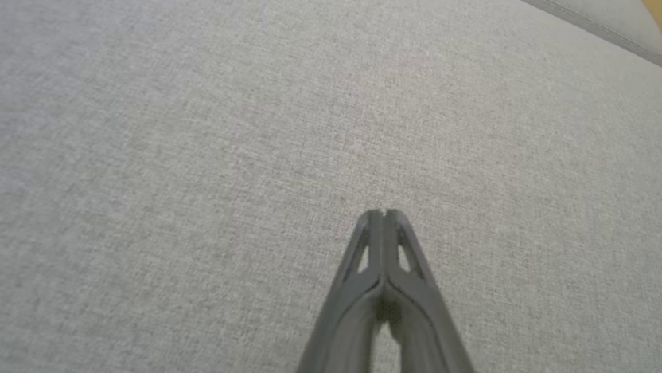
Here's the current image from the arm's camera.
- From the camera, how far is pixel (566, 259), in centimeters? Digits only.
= 17.6
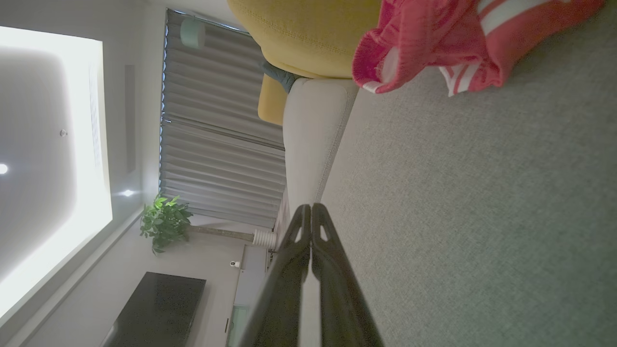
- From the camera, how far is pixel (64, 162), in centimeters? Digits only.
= 223.0
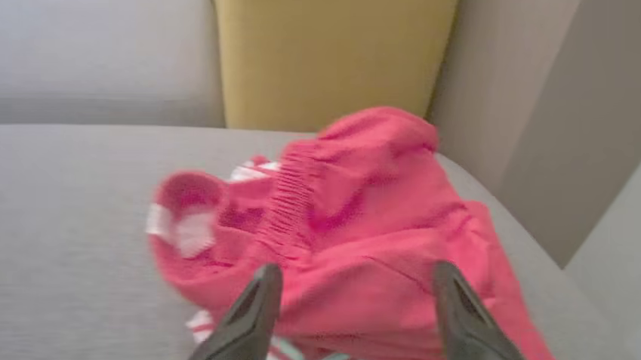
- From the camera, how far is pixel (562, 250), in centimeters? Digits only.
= 66.6
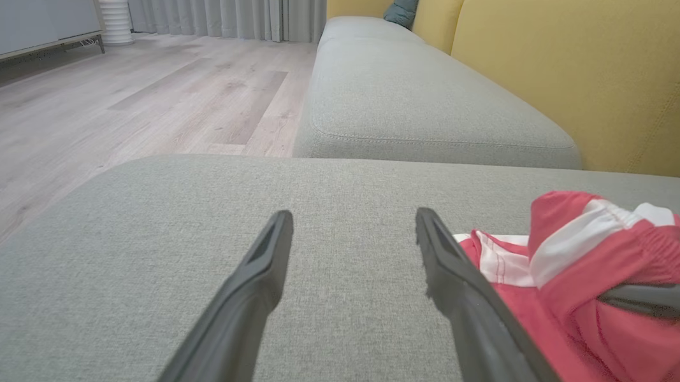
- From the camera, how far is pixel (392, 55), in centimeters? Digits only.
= 101.6
